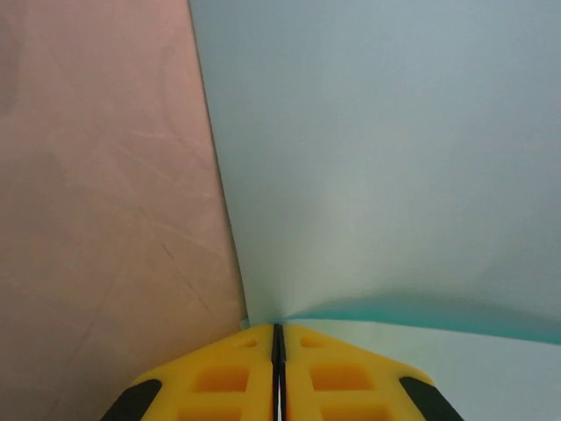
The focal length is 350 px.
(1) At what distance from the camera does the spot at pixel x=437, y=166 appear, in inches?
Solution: About 3.6 in from the camera.
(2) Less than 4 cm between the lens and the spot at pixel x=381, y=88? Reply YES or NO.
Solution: NO
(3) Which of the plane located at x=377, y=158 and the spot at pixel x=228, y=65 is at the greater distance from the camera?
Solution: It would be the plane located at x=377, y=158.
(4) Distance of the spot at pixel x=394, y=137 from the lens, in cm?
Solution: 8.4 cm, roughly.
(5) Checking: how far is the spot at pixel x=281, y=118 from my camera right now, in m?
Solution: Close to 0.073 m.
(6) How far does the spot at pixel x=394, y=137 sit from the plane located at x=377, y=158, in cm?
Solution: Roughly 0.6 cm.
